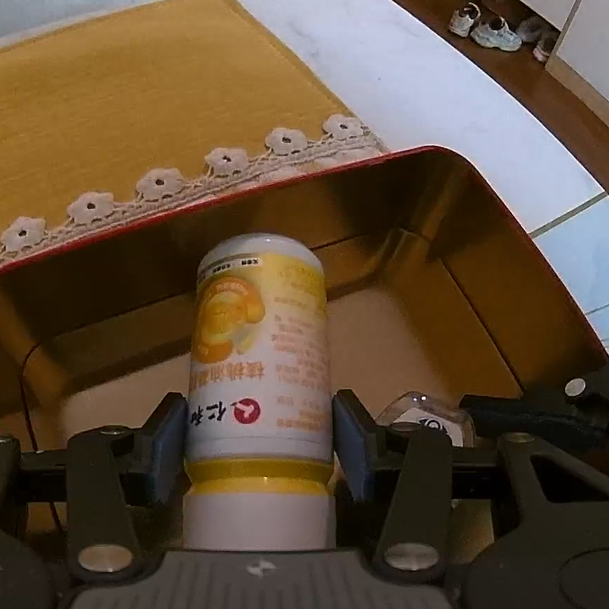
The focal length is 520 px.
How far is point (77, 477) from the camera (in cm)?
8.4
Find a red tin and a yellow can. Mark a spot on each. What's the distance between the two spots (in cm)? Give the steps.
Red tin: pixel (494, 204), depth ≈ 17.8 cm
Yellow can: pixel (260, 344), depth ≈ 14.5 cm
Difference in the image plane ≈ 9.8 cm
Depth difference = 17.8 - 14.5 = 3.3 cm
Distance = √(difference in the image plane² + depth difference²) = √(9.8² + 3.3²) = 10.3 cm
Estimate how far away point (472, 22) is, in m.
1.68
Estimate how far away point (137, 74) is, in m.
0.29
